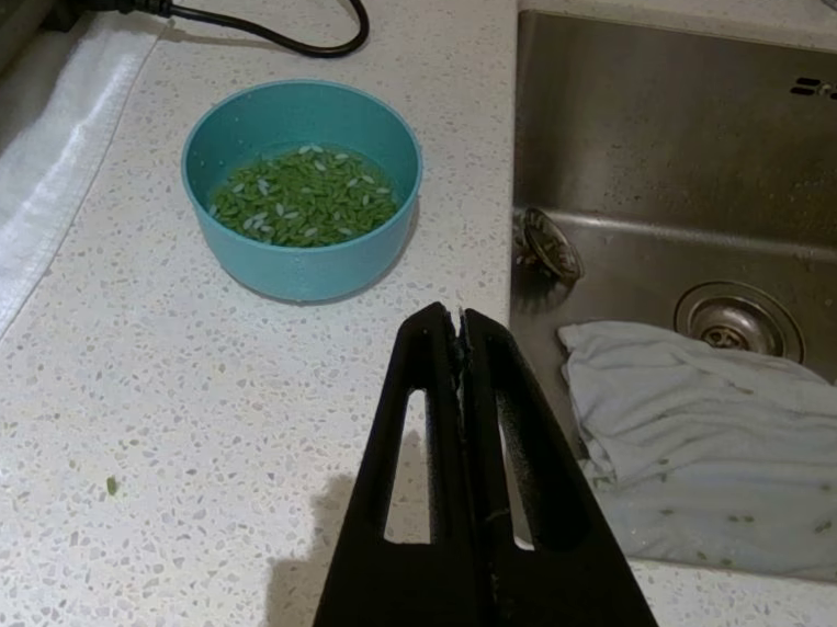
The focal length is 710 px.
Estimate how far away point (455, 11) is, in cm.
45.4
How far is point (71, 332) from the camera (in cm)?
33.1
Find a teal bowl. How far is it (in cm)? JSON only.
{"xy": [284, 115], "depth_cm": 34.3}
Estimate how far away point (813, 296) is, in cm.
58.7
